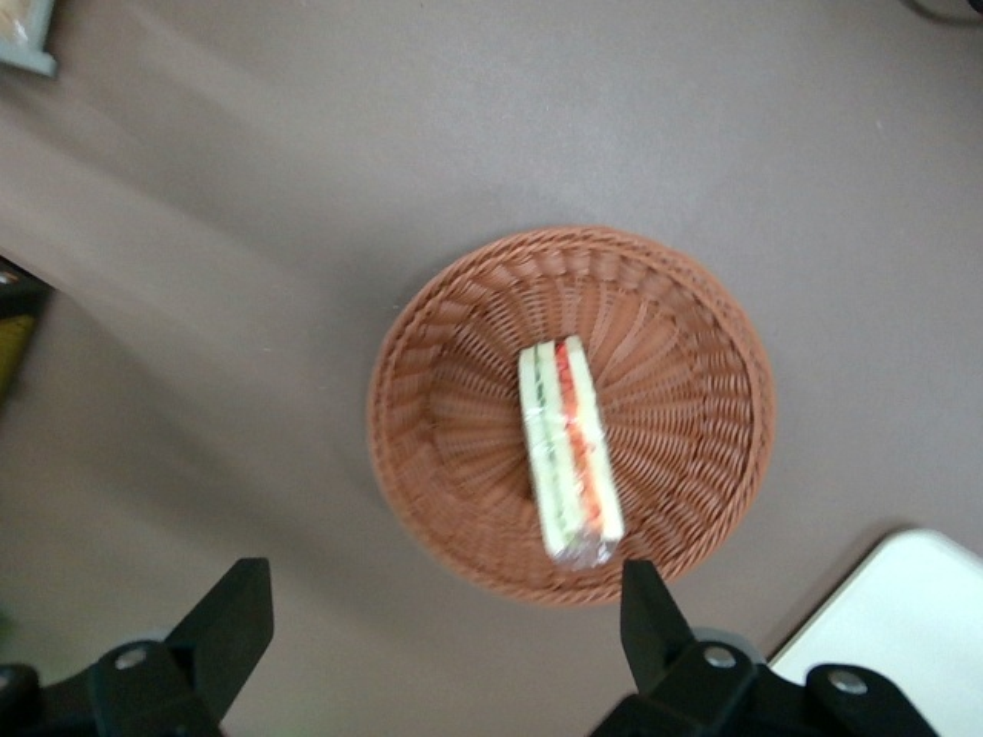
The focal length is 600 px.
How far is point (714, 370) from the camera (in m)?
0.447
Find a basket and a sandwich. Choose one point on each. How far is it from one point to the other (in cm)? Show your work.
Basket: pixel (446, 461), depth ≈ 49.1 cm
Sandwich: pixel (569, 450), depth ≈ 40.0 cm
Difference across the image ≈ 9.2 cm
Depth difference = 49.1 - 40.0 = 9.1 cm
Distance = √(difference across the image² + depth difference²) = √(9.2² + 9.1²) = 12.9 cm
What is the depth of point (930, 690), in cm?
54.0
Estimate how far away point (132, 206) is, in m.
0.454
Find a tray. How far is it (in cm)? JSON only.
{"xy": [905, 616], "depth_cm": 52.2}
